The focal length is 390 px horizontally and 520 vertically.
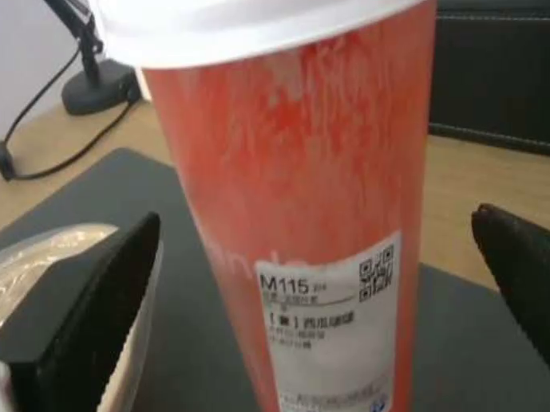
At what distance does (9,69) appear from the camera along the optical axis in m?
0.937

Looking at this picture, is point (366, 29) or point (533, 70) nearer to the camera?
point (366, 29)

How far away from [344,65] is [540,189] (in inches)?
11.83

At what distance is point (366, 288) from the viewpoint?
0.102 m

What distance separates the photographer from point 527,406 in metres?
0.195

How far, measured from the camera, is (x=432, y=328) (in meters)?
0.235

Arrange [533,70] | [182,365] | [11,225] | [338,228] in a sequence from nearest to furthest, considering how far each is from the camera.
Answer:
[338,228], [182,365], [533,70], [11,225]

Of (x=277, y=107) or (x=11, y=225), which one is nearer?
(x=277, y=107)

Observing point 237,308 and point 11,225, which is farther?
point 11,225

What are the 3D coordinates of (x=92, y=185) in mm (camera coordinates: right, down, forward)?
(-208, -18, 445)

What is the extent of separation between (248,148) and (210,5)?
0.023 m

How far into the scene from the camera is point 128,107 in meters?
0.585

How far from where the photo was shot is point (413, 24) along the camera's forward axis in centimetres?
7.6

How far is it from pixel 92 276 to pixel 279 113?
5.4 centimetres

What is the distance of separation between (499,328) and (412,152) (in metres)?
0.178

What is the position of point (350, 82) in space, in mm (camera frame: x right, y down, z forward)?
(15, -18, 73)

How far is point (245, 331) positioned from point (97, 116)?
559 millimetres

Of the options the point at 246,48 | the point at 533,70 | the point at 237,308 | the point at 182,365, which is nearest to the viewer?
the point at 246,48

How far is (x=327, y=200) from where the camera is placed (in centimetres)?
8.5

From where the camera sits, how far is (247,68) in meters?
0.071

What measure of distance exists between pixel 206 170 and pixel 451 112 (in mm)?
330

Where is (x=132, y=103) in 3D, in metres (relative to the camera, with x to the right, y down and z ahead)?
(-0.218, -0.118, 0.593)

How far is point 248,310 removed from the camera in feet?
0.366
